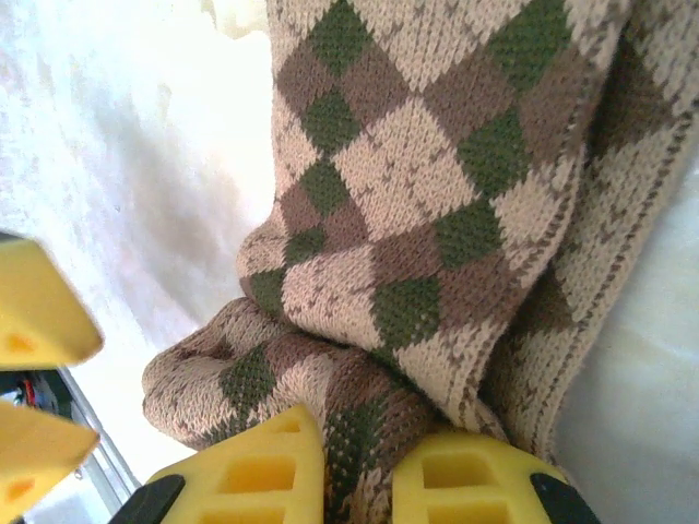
**Question:** Estimate the distance from the camera to the spot at 643,333. Give it in cm. Round it.
**Answer:** 7 cm.

**Question:** The spot at 335,72 and the spot at 175,454: distance in cm? Round it.
**Answer:** 21 cm.

**Question:** Let me check the distance from the spot at 182,34 to the spot at 698,186. Give it in cm. Round it.
**Answer:** 14 cm.

